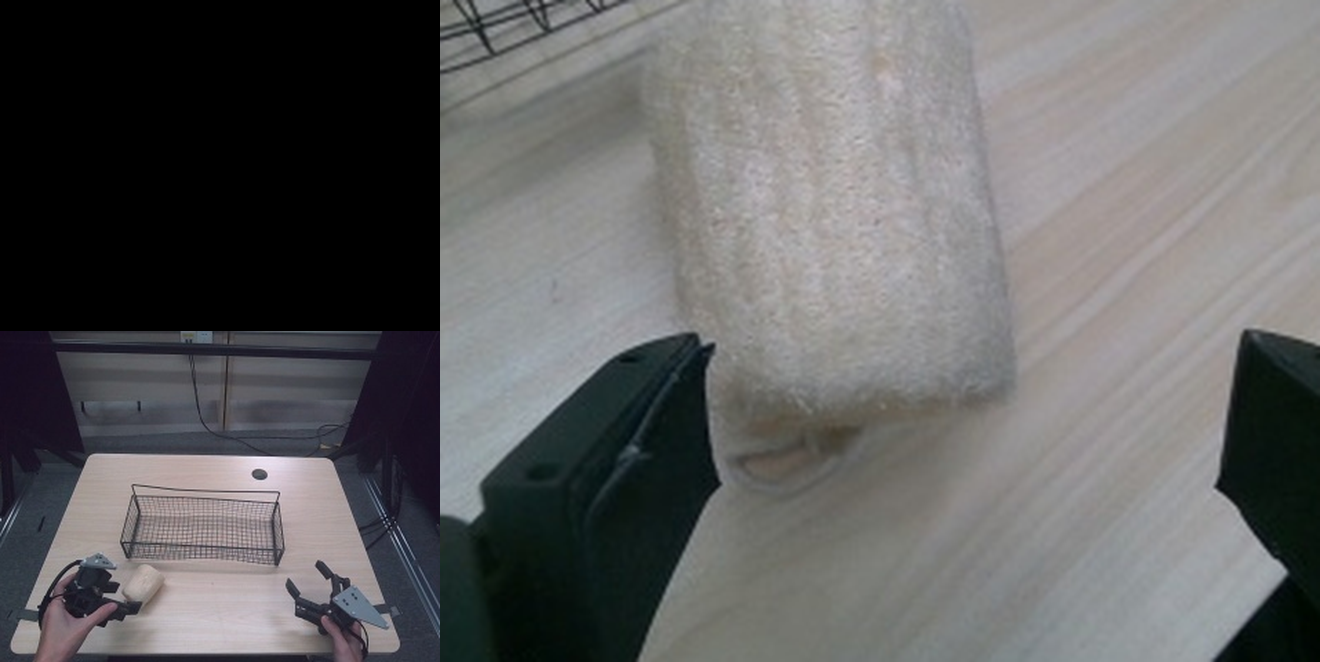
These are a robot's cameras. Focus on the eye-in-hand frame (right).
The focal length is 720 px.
Question: I'd like the distance from the camera to the point at (846,80). Answer in a sentence.
Answer: I'd estimate 11.7 centimetres.

Question: If you stretched a string from the loofah seen at (836,201) straight to the point at (1035,546), how long would it be? Tell me briefly.
Answer: Somewhere around 9.9 centimetres.

Question: Guess how far the loofah seen at (836,201) is from the lens. Tell me briefly.
Answer: Roughly 11.5 centimetres from the viewpoint.

Question: Do you think the point at (686,311) or the point at (461,407) is closer to the camera? Tell me briefly.
Answer: the point at (686,311)

